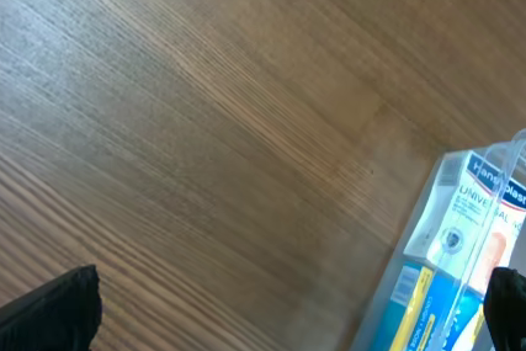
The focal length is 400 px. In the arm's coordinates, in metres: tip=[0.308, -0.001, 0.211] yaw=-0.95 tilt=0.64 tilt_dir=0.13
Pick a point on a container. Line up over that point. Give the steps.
Container: pixel (517, 208)
Going straight down, the gripper lands at: (195, 217)
Offset right in the picture ~ 0.275 m
Offset up in the picture ~ 0.006 m
Picture right, in the arm's axes = (cos(yaw), sin(yaw)) = (cos(-0.95), sin(-0.95)) = (0.582, -0.813)
Picture up, in the arm's axes = (-sin(yaw), cos(yaw)) = (0.813, 0.582)
Move = offset right * picture right + offset up * picture up = 0.275 * (0.582, -0.813) + 0.006 * (0.813, 0.582) = (0.165, -0.220) m
Target = tip + move = (0.308, -0.001) + (0.165, -0.220) = (0.473, -0.221) m
Length of the move = sqrt(0.165**2 + (-0.220)**2) = 0.275 m
Lined up already (within 0.02 m)? 0.275 >= 0.02, so no
